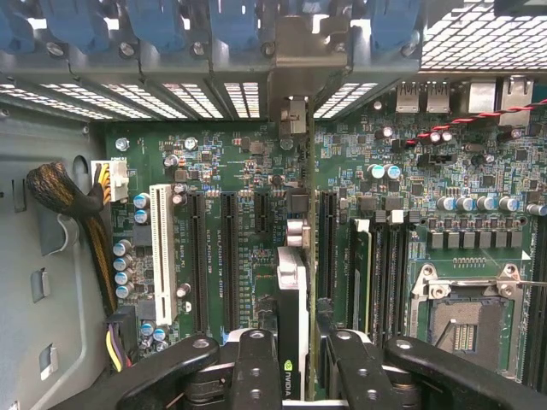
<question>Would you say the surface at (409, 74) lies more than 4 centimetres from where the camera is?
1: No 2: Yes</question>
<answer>2</answer>
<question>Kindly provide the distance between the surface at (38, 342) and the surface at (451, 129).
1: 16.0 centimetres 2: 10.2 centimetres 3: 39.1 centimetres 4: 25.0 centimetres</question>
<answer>4</answer>
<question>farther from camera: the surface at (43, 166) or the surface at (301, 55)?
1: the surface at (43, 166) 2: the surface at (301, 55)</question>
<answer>1</answer>
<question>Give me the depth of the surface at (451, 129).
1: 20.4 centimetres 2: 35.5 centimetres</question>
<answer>1</answer>
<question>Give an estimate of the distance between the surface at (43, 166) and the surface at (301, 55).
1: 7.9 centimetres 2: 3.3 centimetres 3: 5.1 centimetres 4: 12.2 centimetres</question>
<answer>4</answer>
